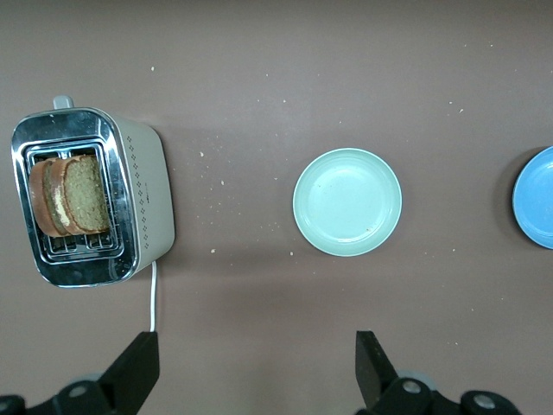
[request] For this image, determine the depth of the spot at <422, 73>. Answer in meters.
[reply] 0.601
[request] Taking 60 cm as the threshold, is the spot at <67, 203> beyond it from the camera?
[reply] No.
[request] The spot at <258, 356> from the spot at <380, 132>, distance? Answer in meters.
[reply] 0.498
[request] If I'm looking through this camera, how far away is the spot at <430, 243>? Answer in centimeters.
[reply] 64.0
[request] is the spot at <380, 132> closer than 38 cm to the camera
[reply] No.
